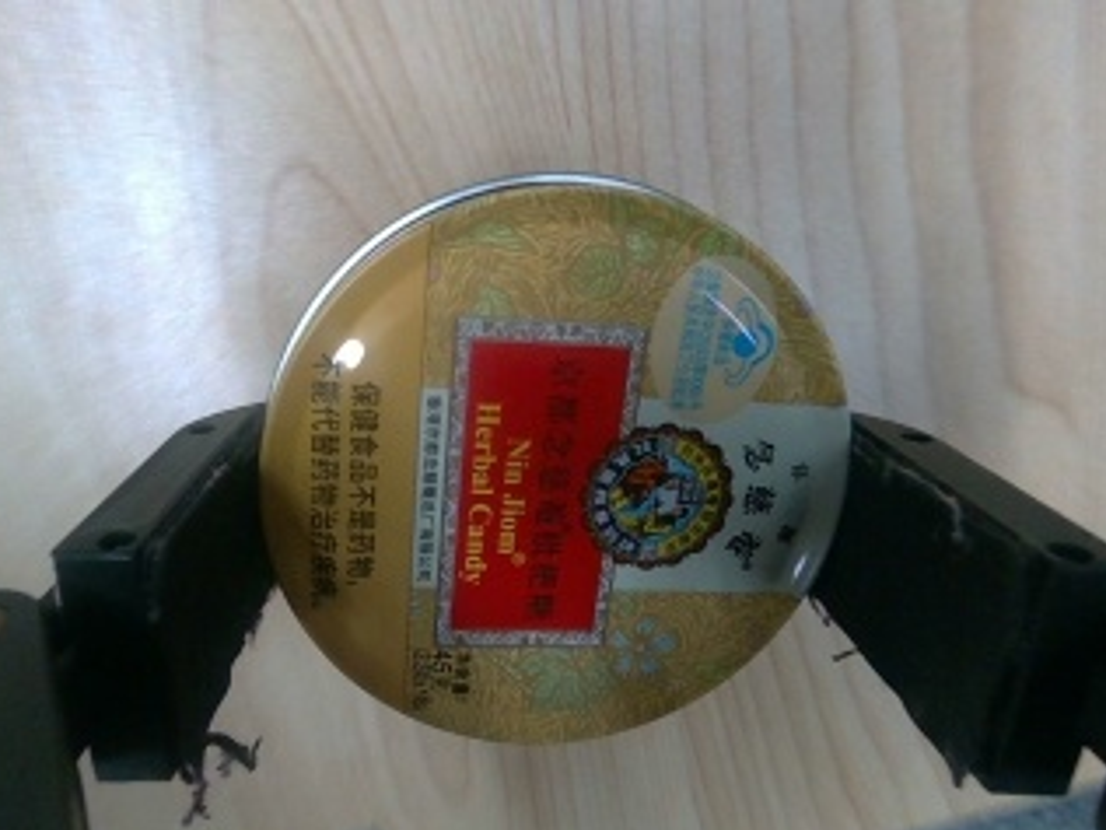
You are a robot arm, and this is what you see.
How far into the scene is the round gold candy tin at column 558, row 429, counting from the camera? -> 8.2 cm
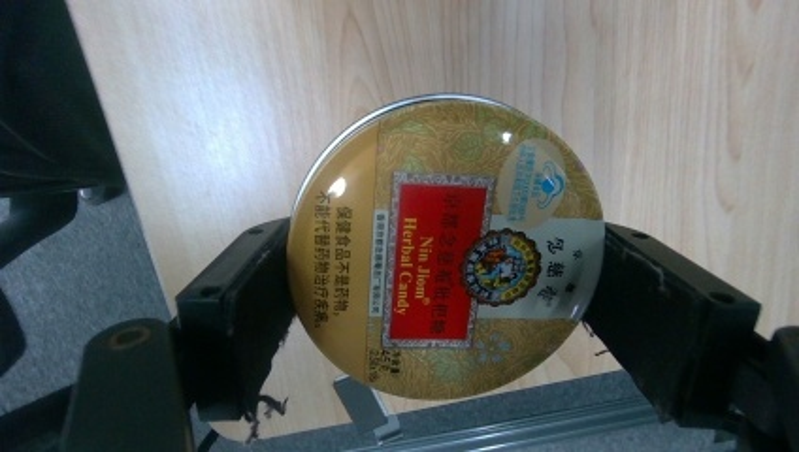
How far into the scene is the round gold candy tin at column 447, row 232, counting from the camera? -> 8.2 cm
